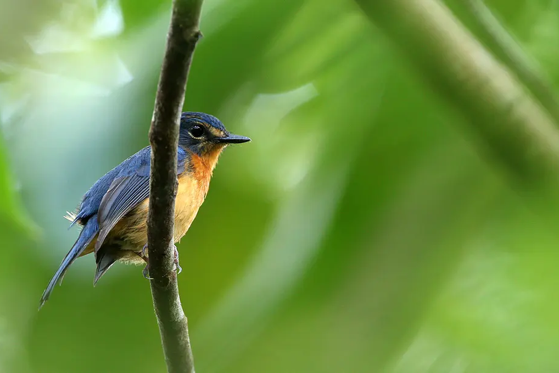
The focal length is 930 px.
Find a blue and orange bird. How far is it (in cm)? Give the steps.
Pixel: (131, 194)
Opposite edges: (39, 306), (223, 127)
Apparent size = sqrt((223 - 39)^2 + (306 - 127)^2) = 257 px
True size ≈ 12.5 cm
Distance from the camera = focal length * true size / apparent size = 930 * 12.5 / 257 = 45.2 cm
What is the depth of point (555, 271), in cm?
20.0
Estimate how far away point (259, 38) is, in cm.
22.9
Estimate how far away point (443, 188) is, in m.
0.227
